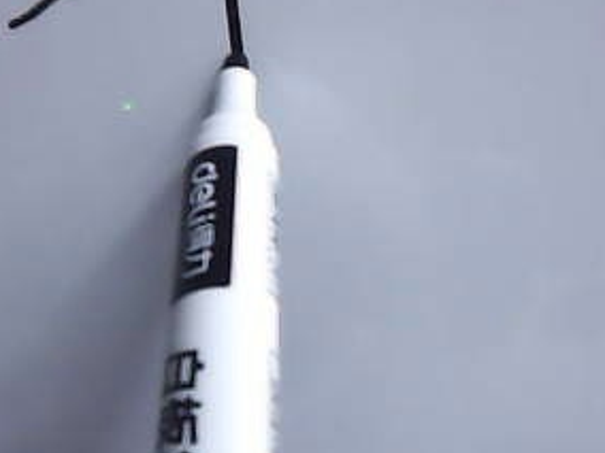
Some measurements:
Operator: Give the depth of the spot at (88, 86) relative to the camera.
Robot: Approximately 181 millimetres.
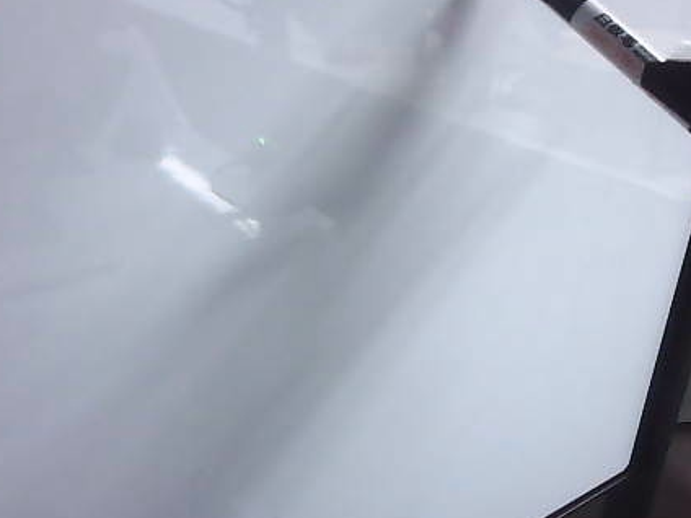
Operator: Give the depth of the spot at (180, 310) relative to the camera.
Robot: Approximately 337 millimetres.
